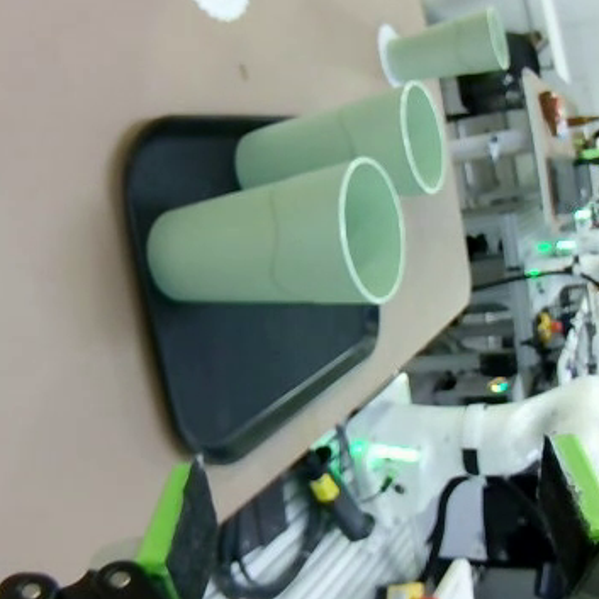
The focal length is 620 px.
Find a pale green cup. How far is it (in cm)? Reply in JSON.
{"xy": [318, 236], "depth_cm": 33.1}
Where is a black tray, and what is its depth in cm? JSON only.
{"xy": [241, 367], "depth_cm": 49.0}
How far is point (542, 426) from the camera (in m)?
0.826
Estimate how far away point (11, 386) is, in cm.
30.7
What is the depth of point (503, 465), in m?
0.854
